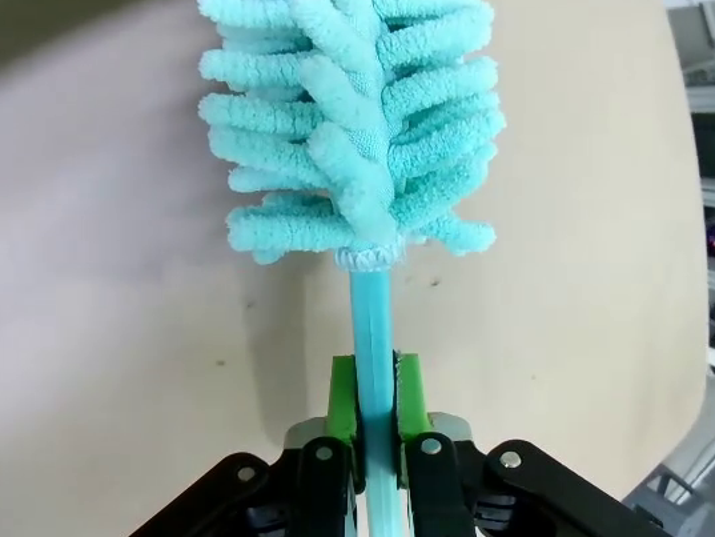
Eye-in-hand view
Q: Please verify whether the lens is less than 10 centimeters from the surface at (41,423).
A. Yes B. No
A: B.
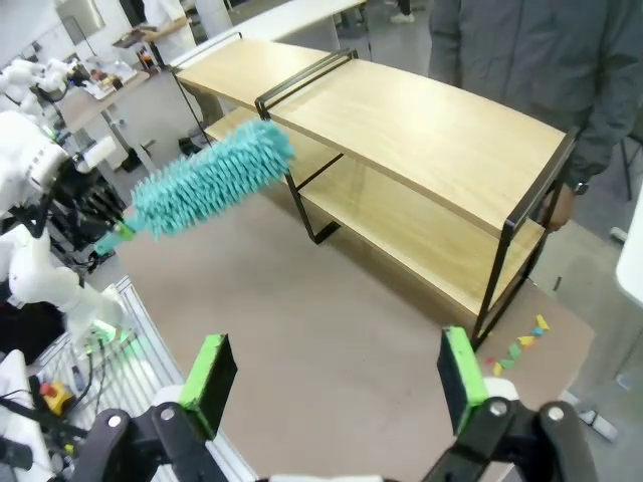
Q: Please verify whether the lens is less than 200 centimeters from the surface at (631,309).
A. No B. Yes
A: B.
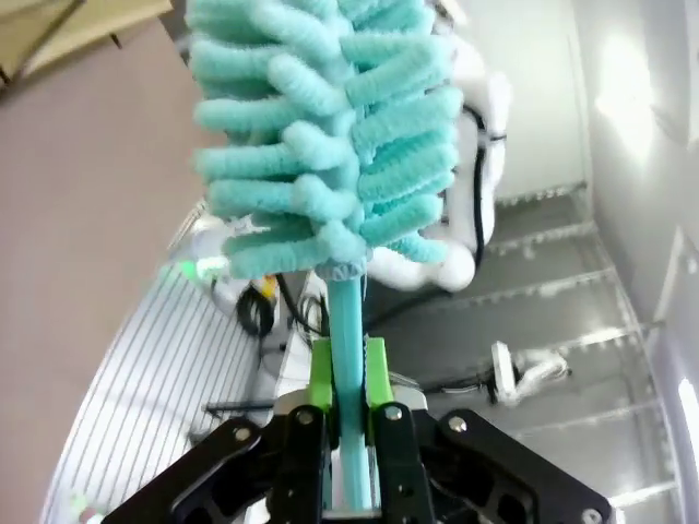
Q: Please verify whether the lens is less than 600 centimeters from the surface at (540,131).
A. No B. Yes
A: B.
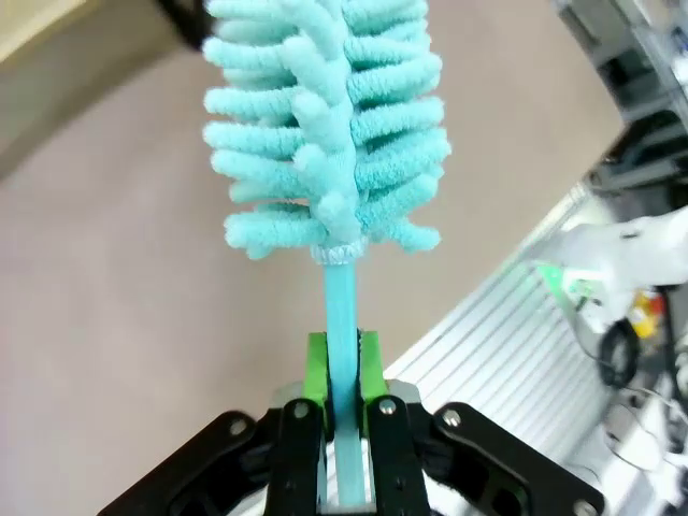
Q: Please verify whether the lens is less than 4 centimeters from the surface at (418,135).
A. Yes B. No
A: B.
